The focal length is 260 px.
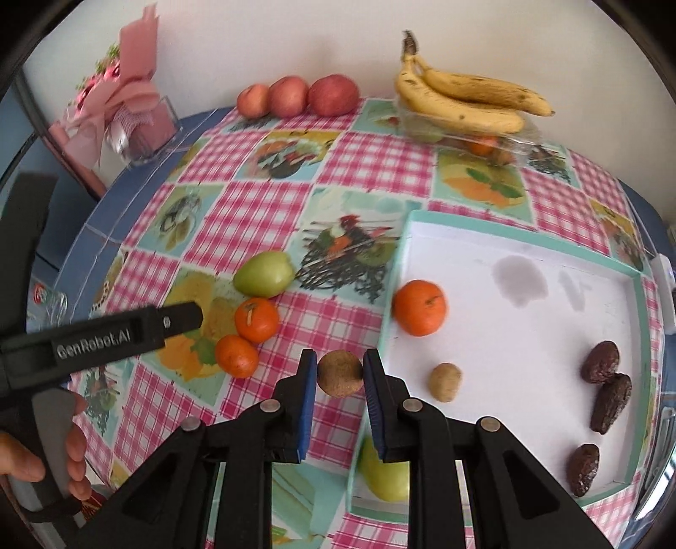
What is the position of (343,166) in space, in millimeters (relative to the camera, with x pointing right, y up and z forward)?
(7, 142, 274)

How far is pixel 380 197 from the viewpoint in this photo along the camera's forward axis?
0.25 m

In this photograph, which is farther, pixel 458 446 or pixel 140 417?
pixel 140 417

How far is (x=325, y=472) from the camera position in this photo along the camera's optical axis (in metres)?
0.15

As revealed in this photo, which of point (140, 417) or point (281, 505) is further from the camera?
point (140, 417)

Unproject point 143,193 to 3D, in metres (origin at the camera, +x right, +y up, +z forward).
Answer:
(-0.353, 0.177, 0.351)

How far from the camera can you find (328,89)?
0.29 m

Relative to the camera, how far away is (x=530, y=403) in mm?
146

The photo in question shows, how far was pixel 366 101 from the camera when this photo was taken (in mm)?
356

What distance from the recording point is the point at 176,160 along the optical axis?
1.219 feet

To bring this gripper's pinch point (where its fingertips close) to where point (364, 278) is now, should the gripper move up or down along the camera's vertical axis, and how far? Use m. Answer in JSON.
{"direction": "up", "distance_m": 0.046}

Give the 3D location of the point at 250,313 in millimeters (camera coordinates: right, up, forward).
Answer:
(-62, -17, 180)

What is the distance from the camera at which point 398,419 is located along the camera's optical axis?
0.246 feet

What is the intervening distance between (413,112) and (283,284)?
233 mm

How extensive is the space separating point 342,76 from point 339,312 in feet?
1.17

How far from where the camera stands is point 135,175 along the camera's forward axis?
39.8cm

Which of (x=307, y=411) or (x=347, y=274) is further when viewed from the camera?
(x=347, y=274)

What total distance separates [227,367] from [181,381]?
0.07m

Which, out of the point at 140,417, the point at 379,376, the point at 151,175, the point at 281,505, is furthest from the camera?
the point at 151,175

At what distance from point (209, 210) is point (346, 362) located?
0.27m

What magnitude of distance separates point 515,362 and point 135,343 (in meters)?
0.24

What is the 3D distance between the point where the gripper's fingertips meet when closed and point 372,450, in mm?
62

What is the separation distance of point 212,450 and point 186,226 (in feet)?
0.97

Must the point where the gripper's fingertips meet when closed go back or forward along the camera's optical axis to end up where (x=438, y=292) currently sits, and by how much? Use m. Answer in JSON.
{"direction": "forward", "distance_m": 0.036}

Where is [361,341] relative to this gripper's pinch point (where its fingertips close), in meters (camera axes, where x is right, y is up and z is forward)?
(0.017, -0.002, 0.066)

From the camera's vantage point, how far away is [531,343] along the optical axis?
16.4 centimetres

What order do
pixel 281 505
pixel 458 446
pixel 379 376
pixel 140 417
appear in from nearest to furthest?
pixel 458 446
pixel 379 376
pixel 281 505
pixel 140 417
